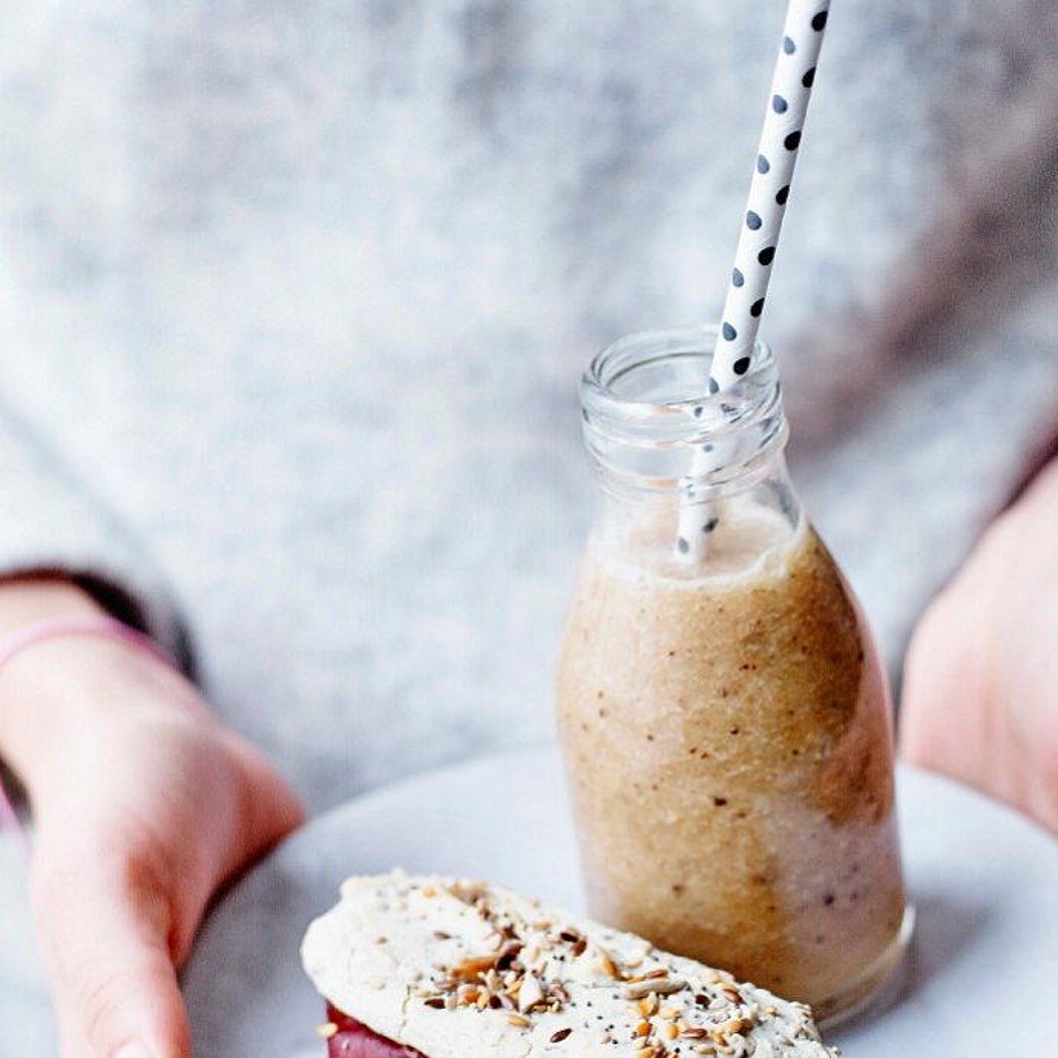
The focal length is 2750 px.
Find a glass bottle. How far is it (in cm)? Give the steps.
Location: (726, 693)
Opposite edges: (650, 333), (822, 1017)
Apparent size = √((822 − 650)² + (1017 − 333)²) = 705 px
True size ≈ 14.7 cm
Distance from the camera = focal length × true size / apparent size = 2750 × 14.7 / 705 = 57.3 cm
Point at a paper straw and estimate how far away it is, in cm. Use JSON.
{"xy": [768, 190], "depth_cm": 52.8}
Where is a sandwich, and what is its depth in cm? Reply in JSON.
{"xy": [571, 1054], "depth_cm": 53.3}
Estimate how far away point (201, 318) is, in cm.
72.9
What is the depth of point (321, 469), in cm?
73.5
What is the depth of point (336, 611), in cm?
73.8
